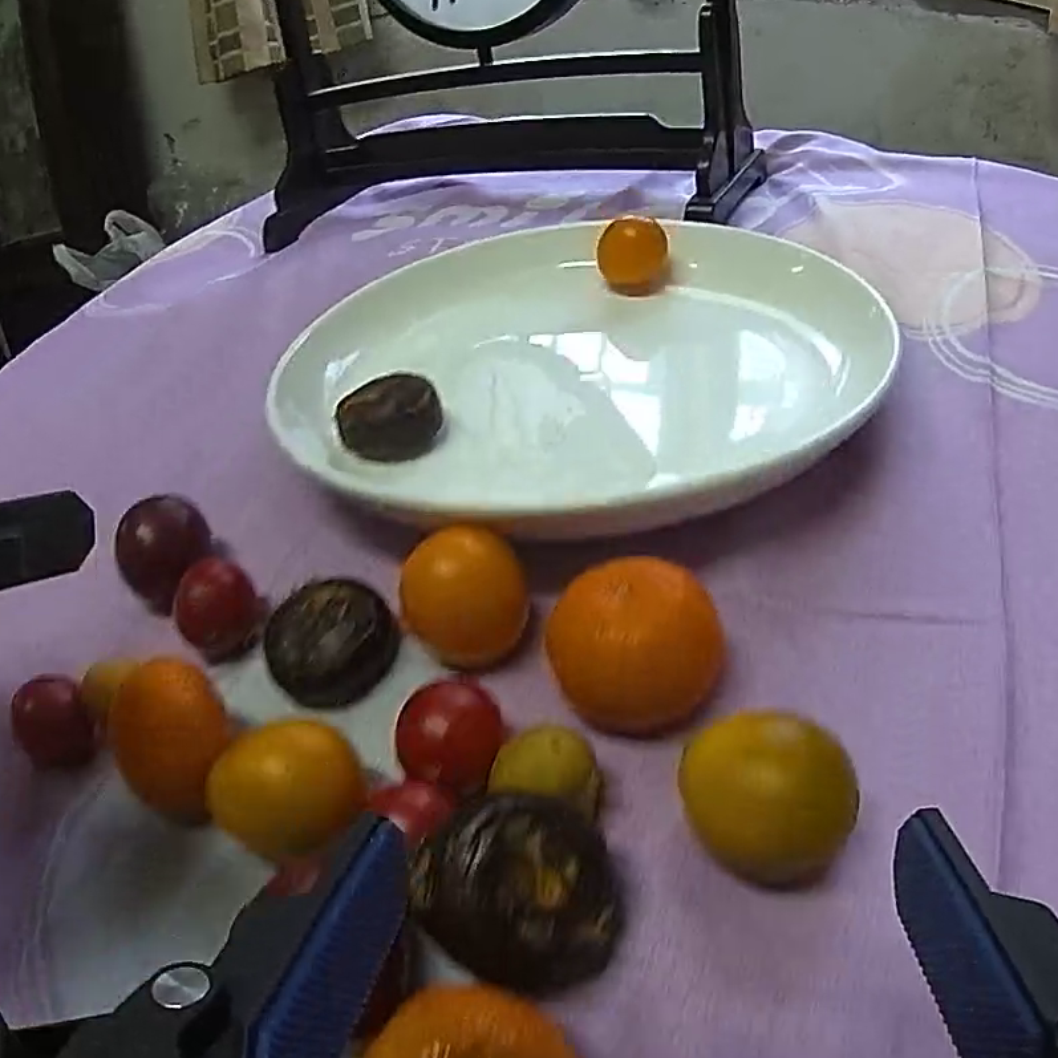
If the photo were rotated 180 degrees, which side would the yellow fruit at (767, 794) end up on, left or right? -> left
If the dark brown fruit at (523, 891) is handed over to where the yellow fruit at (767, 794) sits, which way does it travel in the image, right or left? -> right
